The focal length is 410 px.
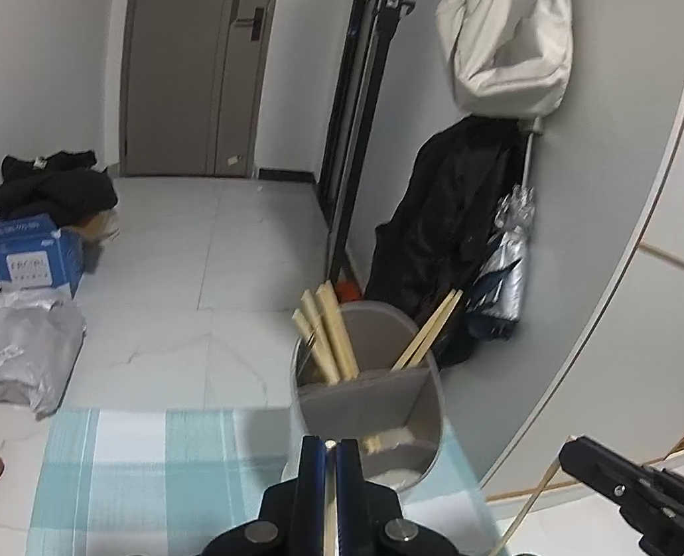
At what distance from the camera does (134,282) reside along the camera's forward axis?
1.321m

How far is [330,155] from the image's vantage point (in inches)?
87.30

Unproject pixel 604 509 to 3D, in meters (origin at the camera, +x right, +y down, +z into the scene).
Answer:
(0.734, 0.586, 0.812)

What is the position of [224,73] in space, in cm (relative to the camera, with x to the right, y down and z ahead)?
(-65.8, -122.5, 212.8)

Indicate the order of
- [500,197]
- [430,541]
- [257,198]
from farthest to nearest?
[257,198] → [500,197] → [430,541]

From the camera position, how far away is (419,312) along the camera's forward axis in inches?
24.86

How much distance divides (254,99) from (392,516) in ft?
8.194

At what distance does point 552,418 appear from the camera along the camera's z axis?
550 millimetres

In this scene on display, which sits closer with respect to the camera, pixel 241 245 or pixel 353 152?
pixel 353 152

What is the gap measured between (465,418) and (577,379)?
259 millimetres

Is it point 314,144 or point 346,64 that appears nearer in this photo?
point 346,64

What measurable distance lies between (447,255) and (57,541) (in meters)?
0.594

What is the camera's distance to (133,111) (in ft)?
6.966

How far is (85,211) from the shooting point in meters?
1.131

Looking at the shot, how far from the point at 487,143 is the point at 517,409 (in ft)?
1.315

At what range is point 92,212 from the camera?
47.08 inches

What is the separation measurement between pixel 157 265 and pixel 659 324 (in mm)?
1521

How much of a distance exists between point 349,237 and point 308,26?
143.7 cm

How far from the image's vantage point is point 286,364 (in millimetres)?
1108

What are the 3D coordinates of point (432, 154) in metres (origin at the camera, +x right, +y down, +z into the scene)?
(0.149, -0.209, 0.651)

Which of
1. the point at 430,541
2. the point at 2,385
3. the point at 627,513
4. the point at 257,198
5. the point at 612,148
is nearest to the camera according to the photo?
the point at 430,541

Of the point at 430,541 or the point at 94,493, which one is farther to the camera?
the point at 94,493

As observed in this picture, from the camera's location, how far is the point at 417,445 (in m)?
0.277
